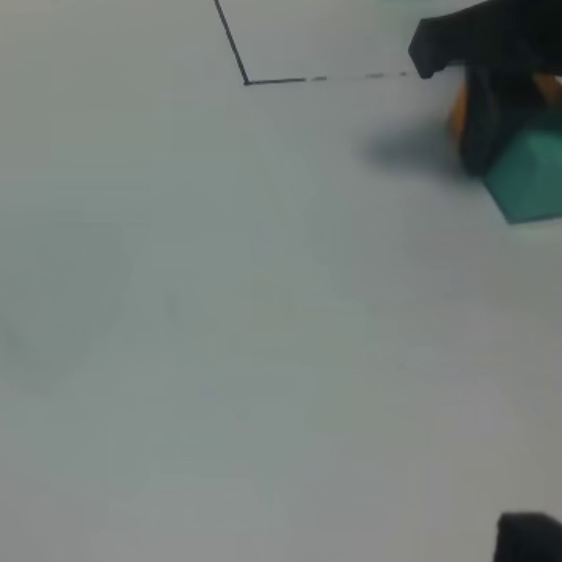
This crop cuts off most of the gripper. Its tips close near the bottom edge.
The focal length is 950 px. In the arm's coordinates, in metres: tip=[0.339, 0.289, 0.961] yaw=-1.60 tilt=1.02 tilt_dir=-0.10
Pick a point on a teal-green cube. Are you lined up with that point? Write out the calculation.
Teal-green cube: pixel (553, 164)
Going straight down, the gripper lands: below the picture
Gap right in the picture ≈ 0.209 m
Gap up in the picture ≈ 0.271 m
Picture right, in the arm's axes = (cos(yaw), sin(yaw)) = (cos(-1.60), sin(-1.60)) = (-0.029, -1.000)
Picture up, in the arm's axes = (-sin(yaw), cos(yaw)) = (1.000, -0.029)
Move = gap right × picture right + gap up × picture up = 0.209 × (-0.029, -1.000) + 0.271 × (1.000, -0.029) = (0.265, -0.217) m
Goal = tip + move = (0.339, 0.289) + (0.265, -0.217) = (0.604, 0.072) m
Length of the move = √(0.265² + (-0.217)²) = 0.343 m
Lined up (within 0.02 m)? 0.343 ≥ 0.02, so no
